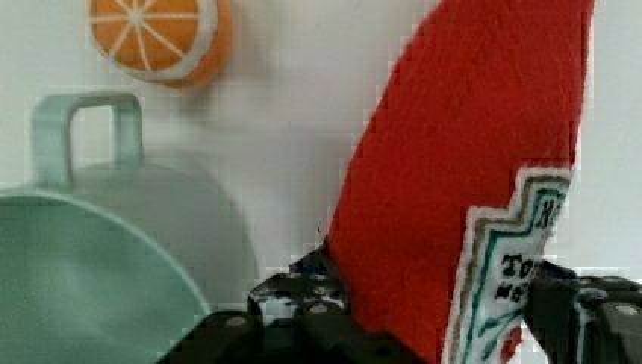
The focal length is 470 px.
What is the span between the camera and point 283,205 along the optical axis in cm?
21.5

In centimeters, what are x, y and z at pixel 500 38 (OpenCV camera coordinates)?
(4.8, -3.8, 13.0)

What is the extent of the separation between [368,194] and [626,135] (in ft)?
0.44

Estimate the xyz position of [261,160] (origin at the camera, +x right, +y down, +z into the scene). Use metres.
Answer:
(-0.031, -0.008, 0.214)

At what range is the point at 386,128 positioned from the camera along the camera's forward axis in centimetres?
14.1

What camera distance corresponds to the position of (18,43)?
0.702 feet

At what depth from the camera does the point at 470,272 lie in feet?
0.45

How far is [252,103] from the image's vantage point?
21.1cm

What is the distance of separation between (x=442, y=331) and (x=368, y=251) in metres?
0.03

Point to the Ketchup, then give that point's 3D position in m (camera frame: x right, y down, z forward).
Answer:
[470,152], at (0.041, -0.007, 0.134)

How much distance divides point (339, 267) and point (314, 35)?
114 mm

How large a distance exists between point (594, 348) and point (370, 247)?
6.3 cm

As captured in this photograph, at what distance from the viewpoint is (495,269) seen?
13.6 centimetres

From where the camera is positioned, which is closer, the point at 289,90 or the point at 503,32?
the point at 503,32

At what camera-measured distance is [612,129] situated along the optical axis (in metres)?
0.20

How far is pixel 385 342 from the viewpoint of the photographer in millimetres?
87

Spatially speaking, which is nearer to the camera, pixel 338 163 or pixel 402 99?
pixel 402 99
